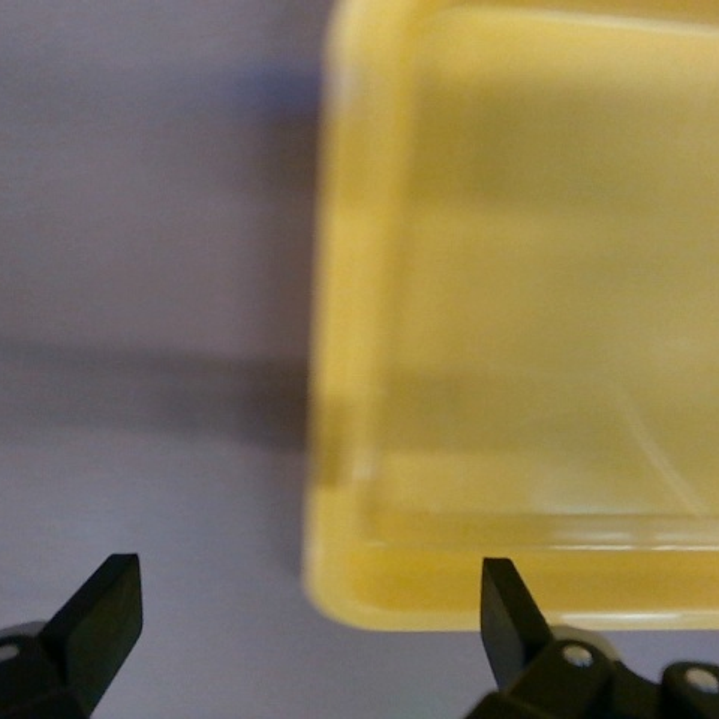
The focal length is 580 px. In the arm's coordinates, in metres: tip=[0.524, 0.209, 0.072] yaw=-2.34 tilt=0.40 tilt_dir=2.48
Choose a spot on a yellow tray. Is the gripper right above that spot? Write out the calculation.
Yellow tray: pixel (572, 325)
Where the gripper would land: (317, 455)
Gap right in the picture: about 0.097 m
Gap up in the picture: about 0.037 m
Picture right, in the arm's axes = (cos(yaw), sin(yaw)) = (cos(-2.34), sin(-2.34)) = (-0.696, -0.718)
Picture up, in the arm's axes = (-sin(yaw), cos(yaw)) = (0.718, -0.696)
Move = gap right * picture right + gap up * picture up = 0.097 * (-0.696, -0.718) + 0.037 * (0.718, -0.696) = (-0.041, -0.095) m
Target = tip + move = (0.524, 0.209) + (-0.041, -0.095) = (0.483, 0.114) m
Distance to move = sqrt((-0.041)^2 + (-0.095)^2) = 0.103 m
Lined up (within 0.02 m)? 0.103 >= 0.02, so no
